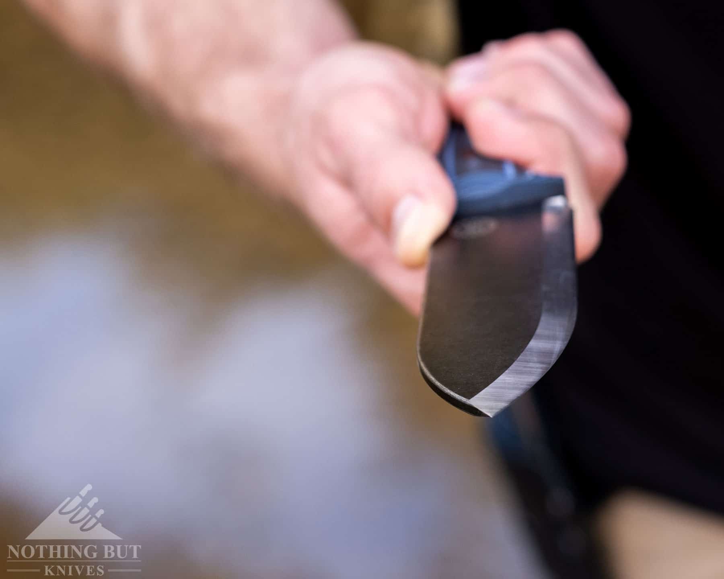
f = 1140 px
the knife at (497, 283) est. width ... 4.1 cm
